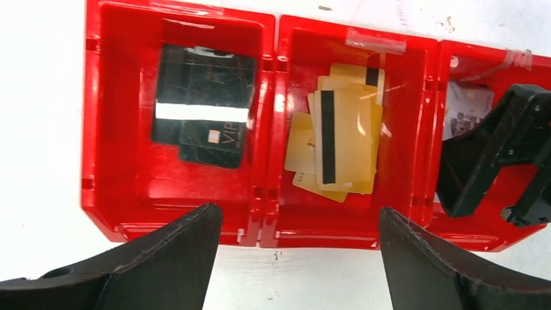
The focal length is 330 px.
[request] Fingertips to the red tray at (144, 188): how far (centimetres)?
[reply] 20.6
